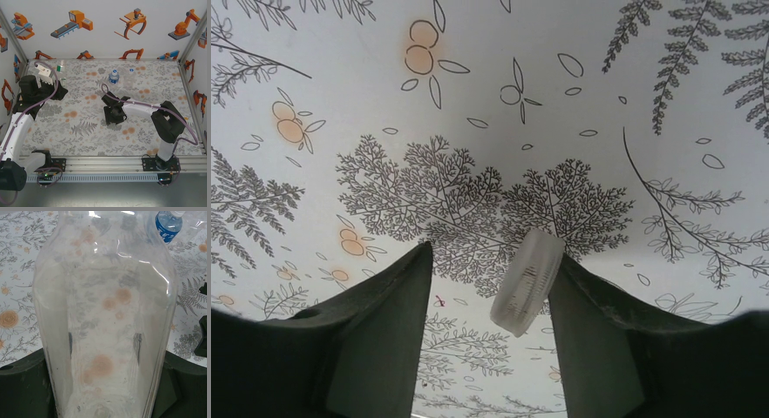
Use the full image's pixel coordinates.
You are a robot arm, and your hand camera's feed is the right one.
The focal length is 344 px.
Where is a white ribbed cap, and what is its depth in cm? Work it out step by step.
Position in the image: (528, 281)
Edge pixels: (506, 330), (549, 234)
Apparent size = sqrt((549 - 506)^2 + (330 - 234)^2) = 105 px
Physical size ≈ 4.1 cm
Depth = focal length * physical size / apparent size = 344 * 4.1 / 105 = 13.4 cm
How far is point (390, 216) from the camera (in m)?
0.150
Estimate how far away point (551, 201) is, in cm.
13.4
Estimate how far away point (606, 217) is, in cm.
13.5
